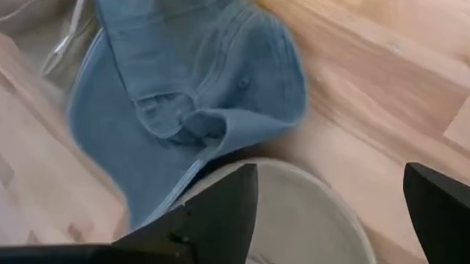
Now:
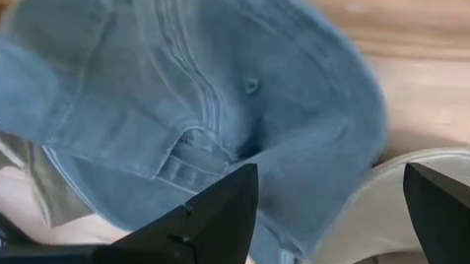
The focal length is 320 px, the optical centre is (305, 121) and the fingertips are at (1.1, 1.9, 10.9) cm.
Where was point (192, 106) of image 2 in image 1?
[197, 78]
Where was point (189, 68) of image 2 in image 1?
[222, 51]
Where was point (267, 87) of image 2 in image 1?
[251, 85]
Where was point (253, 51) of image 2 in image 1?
[259, 65]
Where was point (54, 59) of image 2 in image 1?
[157, 2]
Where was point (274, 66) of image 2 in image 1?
[262, 79]
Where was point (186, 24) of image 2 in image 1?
[242, 30]
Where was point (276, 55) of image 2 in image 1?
[267, 74]
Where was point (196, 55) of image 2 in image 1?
[233, 47]
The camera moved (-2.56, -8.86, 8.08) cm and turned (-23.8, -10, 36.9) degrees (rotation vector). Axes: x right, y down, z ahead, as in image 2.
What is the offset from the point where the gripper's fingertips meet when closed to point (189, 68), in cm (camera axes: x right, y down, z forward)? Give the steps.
Match in image 1: (222, 51)
Lens distortion: small
Without the rotation = (222, 51) rotated by (23.8, 10, -36.9) degrees = (196, -35)
Disparity in y = -35 - 68 = -103 px
Pixels from centre = -35 - 121 = -156 px
Depth = (focal length · move down - pixels from centre · move ahead) / disparity = (320 · (-8.86) - (-156) · 8.08) / (-103) = (-2835.2 - (-1260.48)) / (-103) = -1574.72 / (-103) = 15.3 cm
Right of the camera = (x - centre x) · depth / focal length = (189 - 305) · 15.3 / 320 = -5.5 cm
Down from the camera = (y - centre y) · depth / focal length = (68 - 121) · 15.3 / 320 = -2.5 cm
Offset = (right, down, depth) - fingertips = (-5.5, -2.5, 15.3) - (1.1, 1.9, 10.9) = (-6.6, -4.4, 4.4) cm
If I closed now, would that point be between the fingertips? no
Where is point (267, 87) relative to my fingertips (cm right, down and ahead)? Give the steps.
Match in image 1: (251, 85)
Lens distortion: small
Without the rotation = (251, 85) rotated by (23.8, 10, -36.9) degrees = (245, -25)
Disparity in y = -25 - 87 = -112 px
Pixels from centre = -25 - 121 = -146 px
Depth = (focal length · move down - pixels from centre · move ahead) / disparity = (320 · (-8.86) - (-146) · 8.08) / (-112) = (-2835.2 - (-1179.68)) / (-112) = -1655.52 / (-112) = 14.8 cm
Right of the camera = (x - centre x) · depth / focal length = (267 - 305) · 14.8 / 320 = -1.8 cm
Down from the camera = (y - centre y) · depth / focal length = (87 - 121) · 14.8 / 320 = -1.6 cm
Offset = (right, down, depth) - fingertips = (-1.8, -1.6, 14.8) - (1.1, 1.9, 10.9) = (-2.9, -3.5, 3.9) cm
If I closed now, would that point be between the fingertips? no
